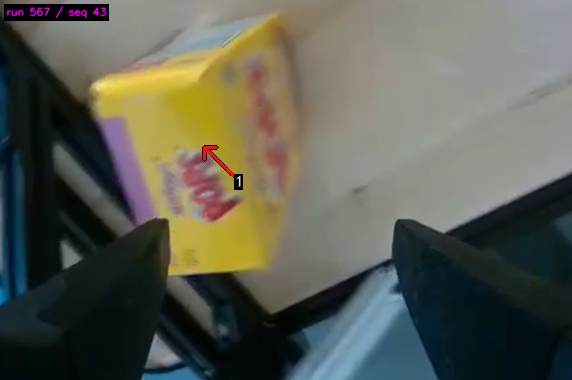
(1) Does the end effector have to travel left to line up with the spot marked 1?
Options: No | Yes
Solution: Yes
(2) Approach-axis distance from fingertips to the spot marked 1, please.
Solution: 1 inch
